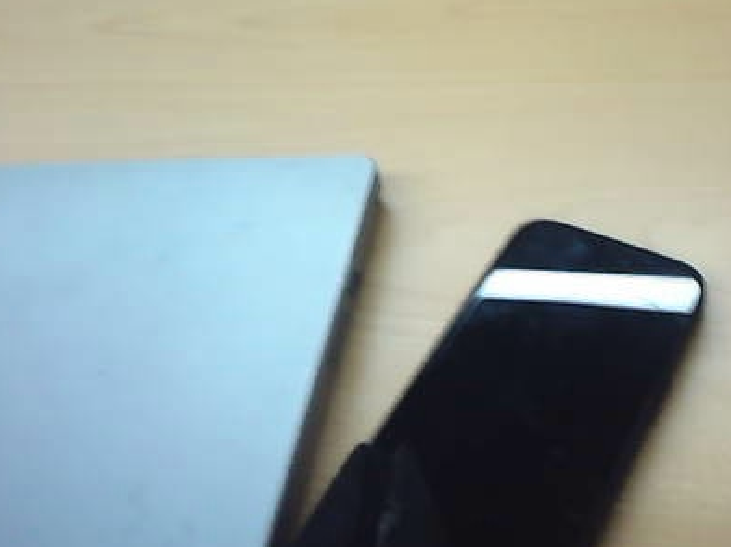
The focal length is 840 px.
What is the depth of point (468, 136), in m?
0.416
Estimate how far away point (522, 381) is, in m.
0.294
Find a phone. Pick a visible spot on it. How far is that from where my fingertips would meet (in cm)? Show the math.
Where the fingertips would meet: at (386, 483), depth ≈ 9.6 cm
Phone: at (576, 401), depth ≈ 28.5 cm
Ahead = object depth − fingertip depth = 28.5 − 9.6 = 18.9 cm
Right of the fingertips ≈ 4.6 cm
Down from the fingertips ≈ 4.6 cm
Distance = √(ahead² + right² + down²) = √(18.9² + 4.6² + 4.6²) = 20.0 cm
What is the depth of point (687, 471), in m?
0.274
